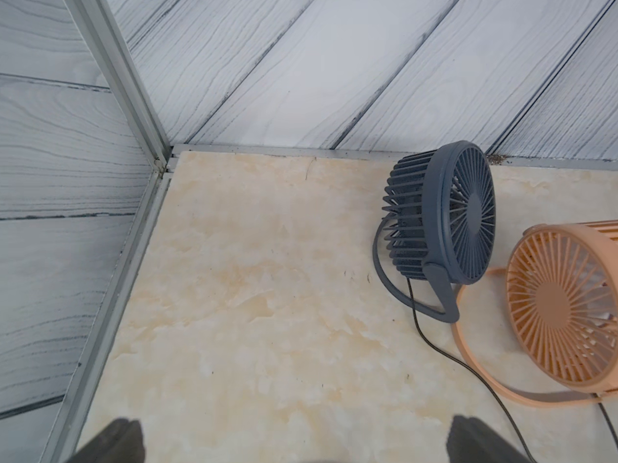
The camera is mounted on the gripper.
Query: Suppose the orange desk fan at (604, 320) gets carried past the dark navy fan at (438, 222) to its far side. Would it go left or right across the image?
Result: Left
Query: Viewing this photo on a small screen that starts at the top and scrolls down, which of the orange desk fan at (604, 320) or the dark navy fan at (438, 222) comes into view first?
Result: The dark navy fan
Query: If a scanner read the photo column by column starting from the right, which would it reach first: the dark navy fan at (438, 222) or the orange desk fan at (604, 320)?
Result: The orange desk fan
